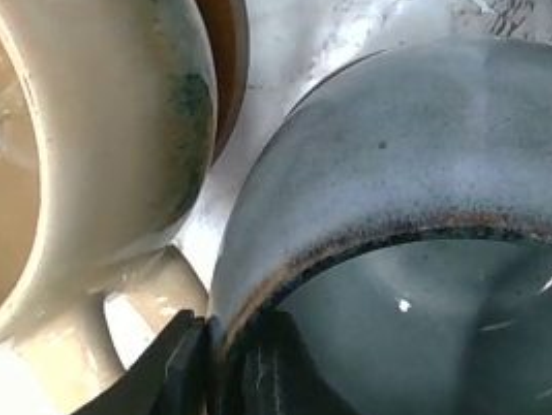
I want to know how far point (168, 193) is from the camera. 15.6 cm
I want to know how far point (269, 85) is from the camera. 21.2 cm
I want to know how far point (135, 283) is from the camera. 17.7 cm
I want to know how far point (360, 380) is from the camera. 17.7 cm
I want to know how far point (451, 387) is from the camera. 18.1 cm
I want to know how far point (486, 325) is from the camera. 18.6 cm
